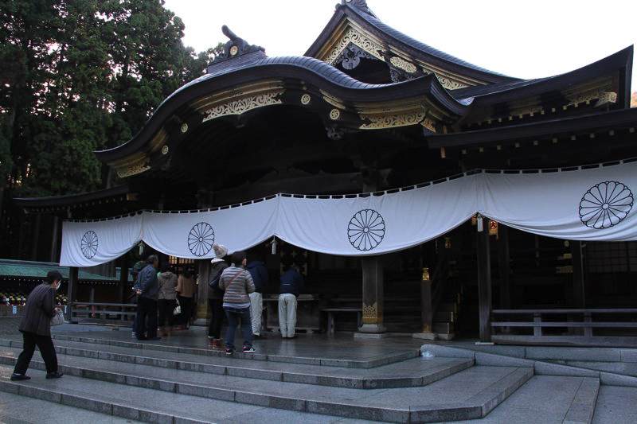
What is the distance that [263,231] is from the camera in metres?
10.8

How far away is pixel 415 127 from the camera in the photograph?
949 cm

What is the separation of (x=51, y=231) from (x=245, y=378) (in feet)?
68.0

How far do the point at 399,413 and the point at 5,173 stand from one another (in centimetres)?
1999

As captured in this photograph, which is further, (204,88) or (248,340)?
(204,88)

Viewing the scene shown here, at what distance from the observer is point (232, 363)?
7.13 meters

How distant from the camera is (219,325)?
8633 millimetres

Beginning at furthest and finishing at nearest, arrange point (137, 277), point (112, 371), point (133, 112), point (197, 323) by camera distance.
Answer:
point (133, 112) → point (197, 323) → point (137, 277) → point (112, 371)

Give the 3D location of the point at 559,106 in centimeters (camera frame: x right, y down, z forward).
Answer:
(450, -196, 954)

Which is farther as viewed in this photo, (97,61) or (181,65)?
(181,65)

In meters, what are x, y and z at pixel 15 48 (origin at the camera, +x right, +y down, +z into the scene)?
(-11.53, -6.21, 19.45)

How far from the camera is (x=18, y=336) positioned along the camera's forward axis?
35.6ft

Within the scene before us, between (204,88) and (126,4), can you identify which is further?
(126,4)

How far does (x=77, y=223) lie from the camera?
1456cm

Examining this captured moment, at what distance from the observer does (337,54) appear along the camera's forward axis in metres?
14.4

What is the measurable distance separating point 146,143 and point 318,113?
4.52m

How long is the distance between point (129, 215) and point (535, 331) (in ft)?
33.5

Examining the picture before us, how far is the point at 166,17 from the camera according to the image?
2622 cm

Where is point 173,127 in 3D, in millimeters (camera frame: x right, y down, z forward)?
(-3351, -1957, 11852)

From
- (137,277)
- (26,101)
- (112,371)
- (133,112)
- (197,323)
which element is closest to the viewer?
(112,371)

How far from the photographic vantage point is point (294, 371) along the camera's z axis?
6.26m

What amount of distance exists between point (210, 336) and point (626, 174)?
6942mm

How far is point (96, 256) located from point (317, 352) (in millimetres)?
8861
